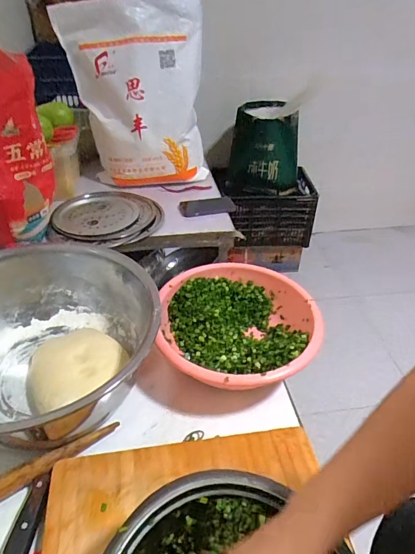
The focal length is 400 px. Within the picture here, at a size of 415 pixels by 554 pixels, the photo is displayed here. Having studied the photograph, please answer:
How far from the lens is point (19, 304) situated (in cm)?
79.4

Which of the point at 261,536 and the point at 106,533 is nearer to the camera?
the point at 261,536

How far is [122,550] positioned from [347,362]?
4.874 ft

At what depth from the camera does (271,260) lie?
2.118 metres

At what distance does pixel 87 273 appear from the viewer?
0.796 meters

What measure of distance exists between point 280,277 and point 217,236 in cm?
29.5

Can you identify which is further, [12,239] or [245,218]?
[245,218]

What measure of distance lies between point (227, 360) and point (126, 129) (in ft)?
2.420

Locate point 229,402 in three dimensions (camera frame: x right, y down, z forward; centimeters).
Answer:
(3.9, 22.3, 71.5)

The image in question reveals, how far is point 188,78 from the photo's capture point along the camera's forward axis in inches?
47.10

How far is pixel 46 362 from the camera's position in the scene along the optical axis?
2.194 ft

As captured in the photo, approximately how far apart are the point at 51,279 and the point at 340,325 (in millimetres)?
1368

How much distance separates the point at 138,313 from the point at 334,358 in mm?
1200

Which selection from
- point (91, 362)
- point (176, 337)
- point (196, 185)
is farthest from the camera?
point (196, 185)

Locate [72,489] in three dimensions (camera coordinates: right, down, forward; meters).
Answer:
(-0.179, 0.282, 0.532)

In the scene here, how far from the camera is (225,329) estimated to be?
0.764m

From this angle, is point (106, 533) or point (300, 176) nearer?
point (106, 533)

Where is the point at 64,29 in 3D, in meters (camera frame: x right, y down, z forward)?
(-0.378, -0.654, 1.056)

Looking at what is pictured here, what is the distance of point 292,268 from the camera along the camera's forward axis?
2169 mm

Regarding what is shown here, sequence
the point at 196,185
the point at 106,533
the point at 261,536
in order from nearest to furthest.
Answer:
1. the point at 261,536
2. the point at 106,533
3. the point at 196,185

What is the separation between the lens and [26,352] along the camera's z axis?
751 mm

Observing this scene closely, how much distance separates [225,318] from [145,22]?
0.823 meters

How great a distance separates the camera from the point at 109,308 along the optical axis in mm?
797
